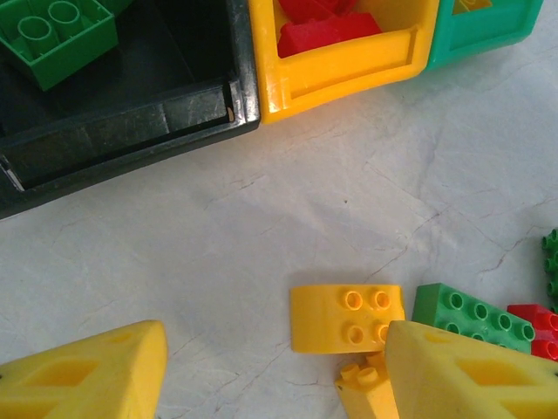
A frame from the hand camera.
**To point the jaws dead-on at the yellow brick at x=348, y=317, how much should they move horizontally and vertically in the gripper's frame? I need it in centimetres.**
3.5 centimetres to the right / 4.4 centimetres down

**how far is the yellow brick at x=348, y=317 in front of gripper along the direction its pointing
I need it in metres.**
0.056 metres

